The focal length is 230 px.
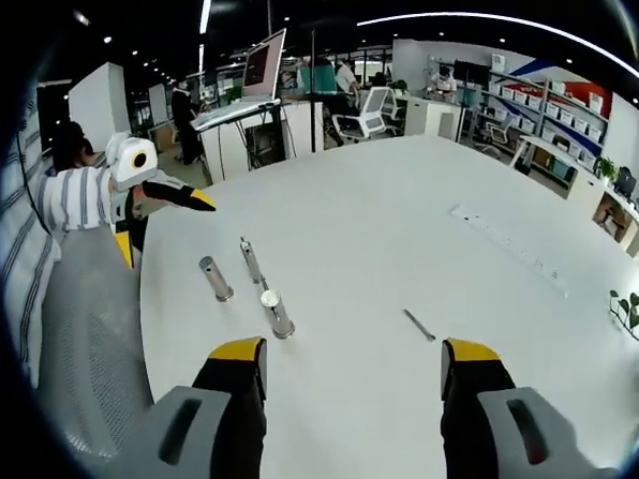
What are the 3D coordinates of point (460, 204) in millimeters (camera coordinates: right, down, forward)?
(303, -79, 423)

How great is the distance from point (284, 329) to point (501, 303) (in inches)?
11.18

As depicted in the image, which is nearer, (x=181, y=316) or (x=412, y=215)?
(x=181, y=316)

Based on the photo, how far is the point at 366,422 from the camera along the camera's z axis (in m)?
0.155

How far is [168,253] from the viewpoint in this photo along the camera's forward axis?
35.6cm

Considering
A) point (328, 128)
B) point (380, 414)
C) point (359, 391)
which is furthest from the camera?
point (328, 128)

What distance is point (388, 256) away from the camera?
31.9 cm

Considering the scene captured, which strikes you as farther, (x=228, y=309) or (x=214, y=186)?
(x=214, y=186)

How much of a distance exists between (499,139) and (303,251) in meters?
4.372

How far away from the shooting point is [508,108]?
2.819 m

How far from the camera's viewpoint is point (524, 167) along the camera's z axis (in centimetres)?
230.7

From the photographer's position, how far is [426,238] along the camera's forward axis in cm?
34.4

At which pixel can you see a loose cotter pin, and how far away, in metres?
(420, 326), 0.227 metres

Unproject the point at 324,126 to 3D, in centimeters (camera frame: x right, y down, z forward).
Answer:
(3.0, -121.2, 224.9)

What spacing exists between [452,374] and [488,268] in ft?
0.987

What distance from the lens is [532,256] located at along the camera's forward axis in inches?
11.24

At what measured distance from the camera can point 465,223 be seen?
37.0 cm

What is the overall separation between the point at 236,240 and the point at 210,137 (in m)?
1.934
